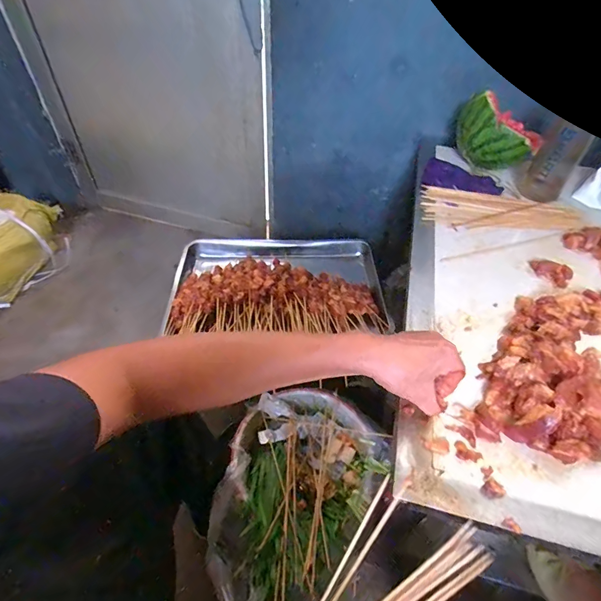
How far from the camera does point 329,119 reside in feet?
3.329

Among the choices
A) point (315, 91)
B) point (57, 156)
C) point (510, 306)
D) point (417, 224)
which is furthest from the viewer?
point (57, 156)

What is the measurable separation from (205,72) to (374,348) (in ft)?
3.848

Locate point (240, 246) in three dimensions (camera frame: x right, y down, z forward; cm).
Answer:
(-15.2, -13.8, 93.2)

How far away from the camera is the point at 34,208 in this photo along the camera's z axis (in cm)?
112.6

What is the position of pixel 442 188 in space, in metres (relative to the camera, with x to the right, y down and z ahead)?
(0.283, -0.224, 0.730)

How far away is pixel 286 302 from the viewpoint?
0.747 metres

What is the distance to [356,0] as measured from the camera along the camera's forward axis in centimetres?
82.3

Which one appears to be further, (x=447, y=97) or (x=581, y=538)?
(x=447, y=97)

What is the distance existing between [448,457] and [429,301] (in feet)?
0.739

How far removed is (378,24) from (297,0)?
0.645 ft

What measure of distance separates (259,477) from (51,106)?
133.2 cm

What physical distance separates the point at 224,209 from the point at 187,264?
0.618 meters

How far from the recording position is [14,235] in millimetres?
1065

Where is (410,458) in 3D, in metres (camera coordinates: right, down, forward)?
(0.114, 0.163, 0.379)

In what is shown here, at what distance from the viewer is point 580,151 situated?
650 millimetres

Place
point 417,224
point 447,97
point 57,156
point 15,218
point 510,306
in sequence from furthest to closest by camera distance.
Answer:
point 57,156
point 15,218
point 447,97
point 417,224
point 510,306

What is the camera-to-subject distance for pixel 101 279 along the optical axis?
1.215 metres

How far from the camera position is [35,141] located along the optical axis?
1218 millimetres

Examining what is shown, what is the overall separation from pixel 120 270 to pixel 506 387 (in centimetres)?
119.1

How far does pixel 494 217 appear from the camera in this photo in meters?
0.676

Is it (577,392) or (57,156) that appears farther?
(57,156)

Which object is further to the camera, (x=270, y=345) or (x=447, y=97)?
(x=447, y=97)
